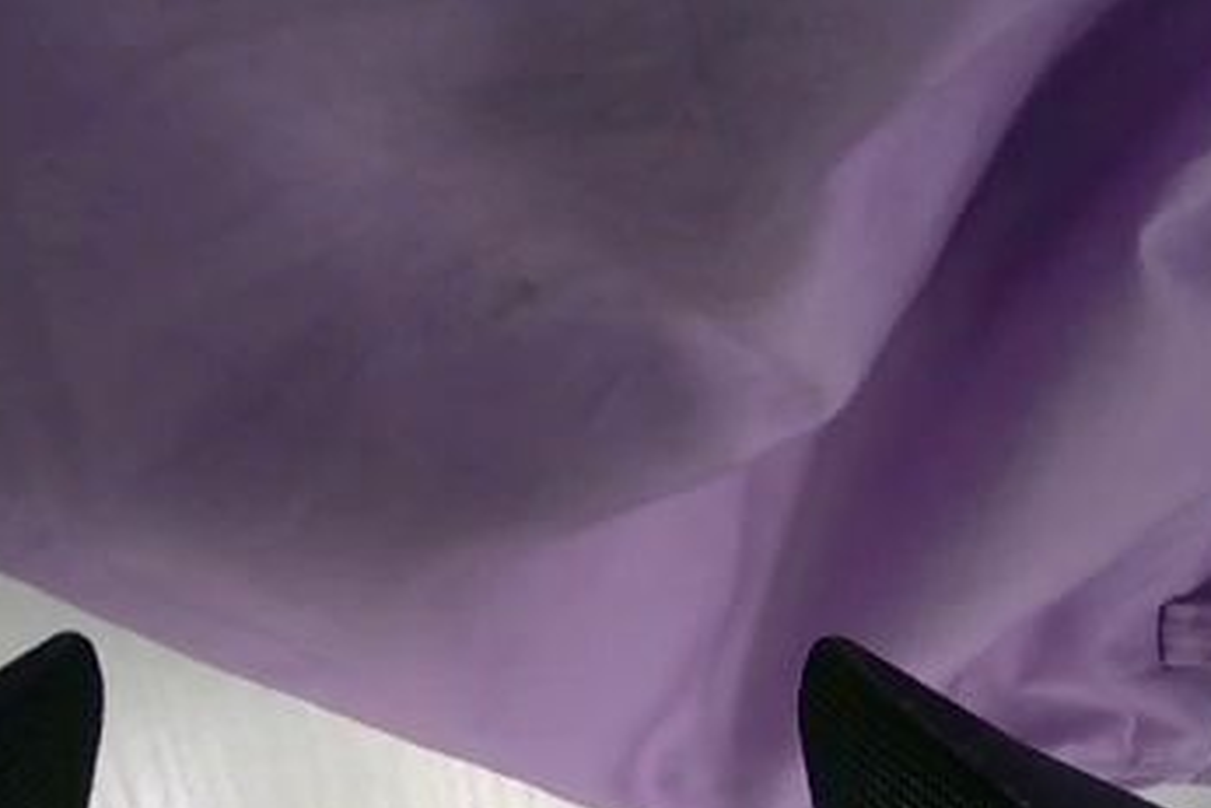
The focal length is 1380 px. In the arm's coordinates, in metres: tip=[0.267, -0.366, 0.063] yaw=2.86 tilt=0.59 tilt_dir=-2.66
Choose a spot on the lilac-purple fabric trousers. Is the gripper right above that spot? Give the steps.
Lilac-purple fabric trousers: at (631, 176)
Going straight down, the gripper lands at: (384, 597)
Offset right in the image: about 0.007 m
Offset up in the image: about 0.058 m
Image right, in the arm's axes = (cos(yaw), sin(yaw)) = (cos(2.86), sin(2.86)) = (-0.961, 0.278)
Image up, in the arm's axes = (-sin(yaw), cos(yaw)) = (-0.278, -0.961)
Move = offset right * image right + offset up * image up = 0.007 * (-0.961, 0.278) + 0.058 * (-0.278, -0.961) = (-0.023, -0.054) m
Target = tip + move = (0.267, -0.366) + (-0.023, -0.054) = (0.244, -0.420) m
Distance to move = sqrt((-0.023)^2 + (-0.054)^2) = 0.059 m
Lined up (within 0.02 m)? 0.059 >= 0.02, so no
